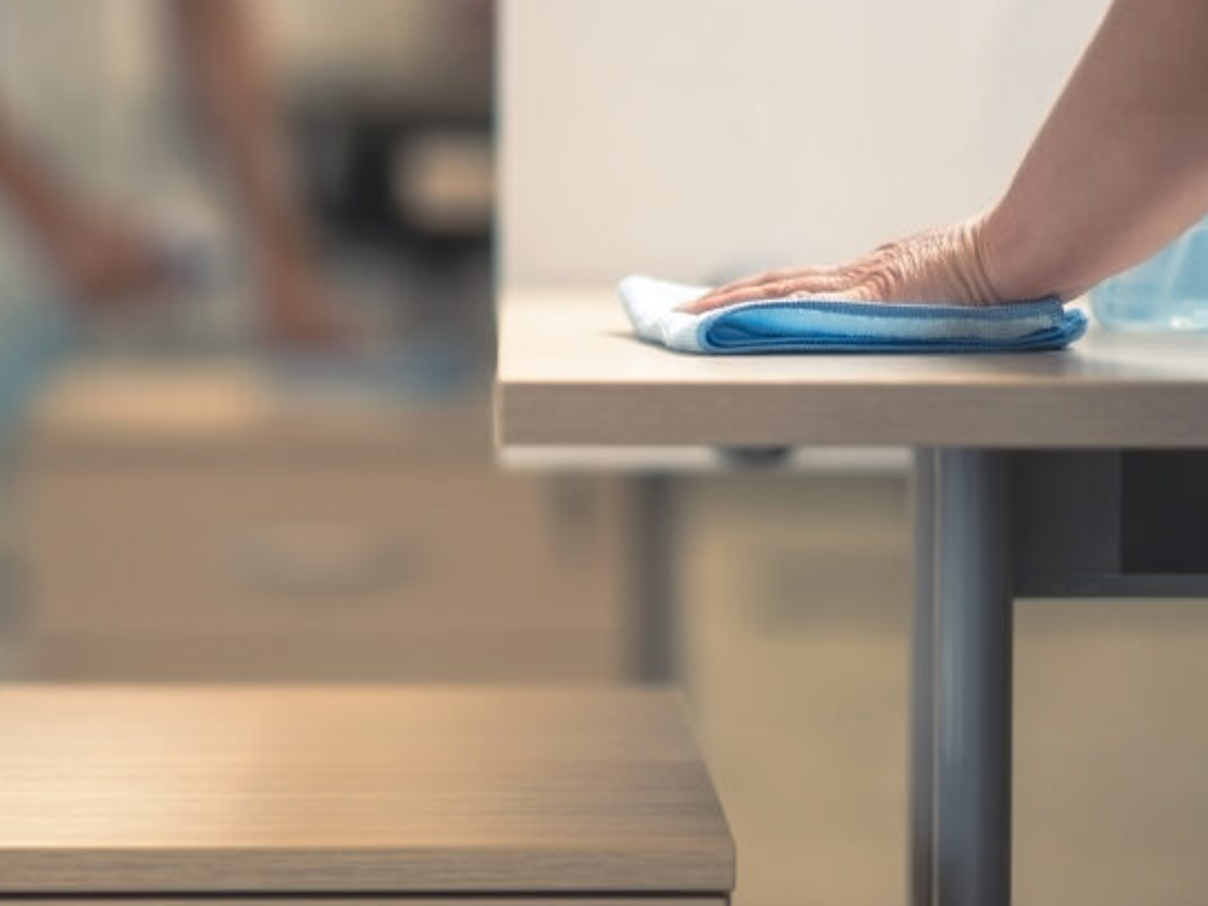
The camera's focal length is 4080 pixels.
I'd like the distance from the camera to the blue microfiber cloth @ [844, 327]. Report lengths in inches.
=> Roughly 68.2 in.
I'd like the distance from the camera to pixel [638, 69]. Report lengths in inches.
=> Roughly 89.0 in.
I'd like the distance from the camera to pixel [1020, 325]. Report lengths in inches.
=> Roughly 68.8 in.
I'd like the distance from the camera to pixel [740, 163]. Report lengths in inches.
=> Roughly 89.2 in.
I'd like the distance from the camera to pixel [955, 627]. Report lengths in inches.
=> Roughly 69.7 in.
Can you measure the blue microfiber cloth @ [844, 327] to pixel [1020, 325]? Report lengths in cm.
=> approx 7.8 cm
